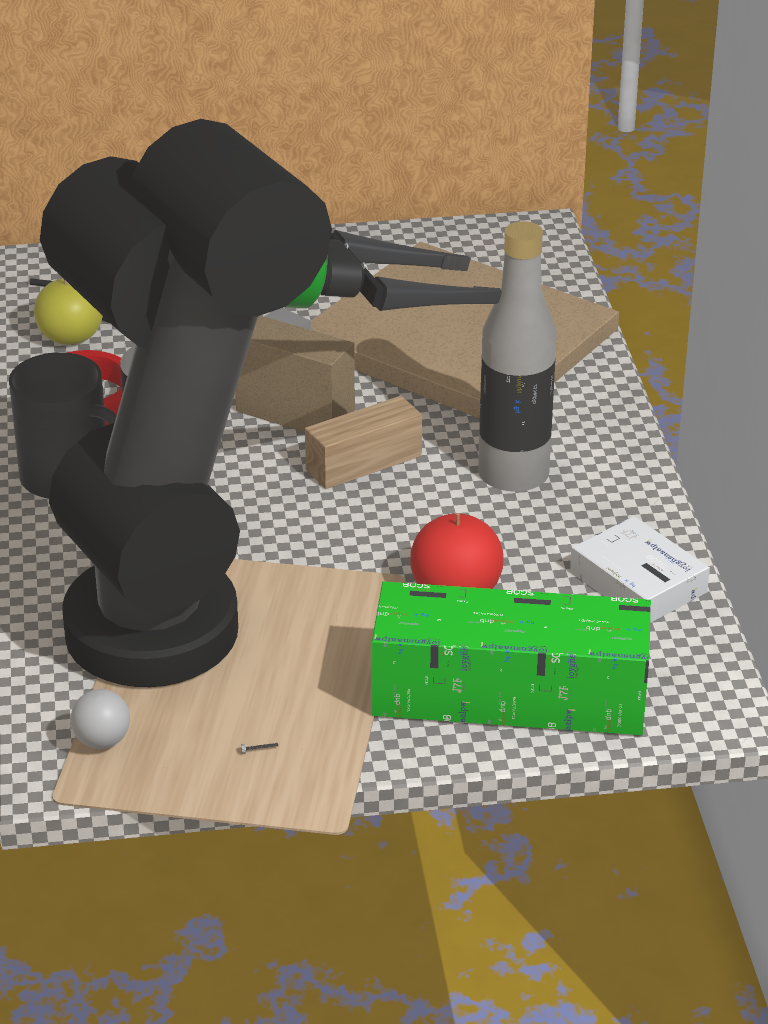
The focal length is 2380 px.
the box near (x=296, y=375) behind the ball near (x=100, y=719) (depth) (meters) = 0.3
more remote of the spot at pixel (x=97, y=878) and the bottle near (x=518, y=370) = spot at pixel (x=97, y=878)
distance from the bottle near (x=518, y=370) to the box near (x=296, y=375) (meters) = 0.2
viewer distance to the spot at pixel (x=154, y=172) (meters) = 1.6
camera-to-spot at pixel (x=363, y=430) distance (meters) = 2.0
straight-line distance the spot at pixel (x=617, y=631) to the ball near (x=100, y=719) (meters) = 0.4
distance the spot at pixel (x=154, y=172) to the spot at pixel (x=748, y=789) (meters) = 1.1
